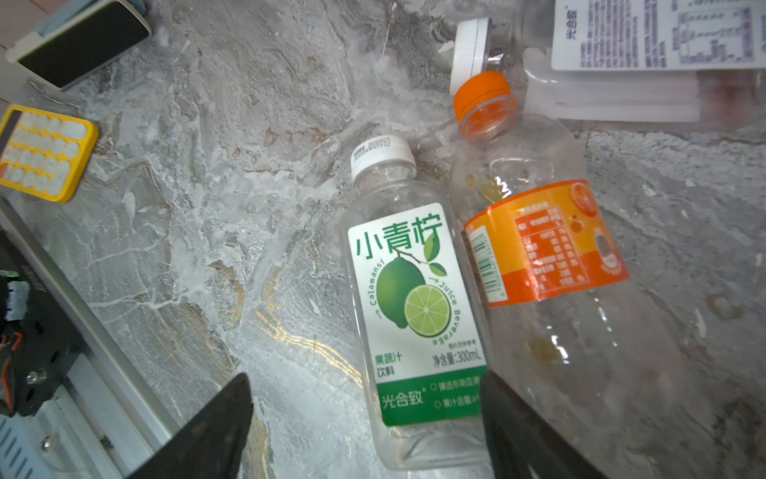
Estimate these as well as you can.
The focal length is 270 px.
If someone wants to set a spoon beside the white printed label at x=621, y=62 on the same side as the gripper, which side, left or right, in the camera's view should they use?

left

Would the white printed label at x=621, y=62 survive a crop that discards the right half of the image?

no

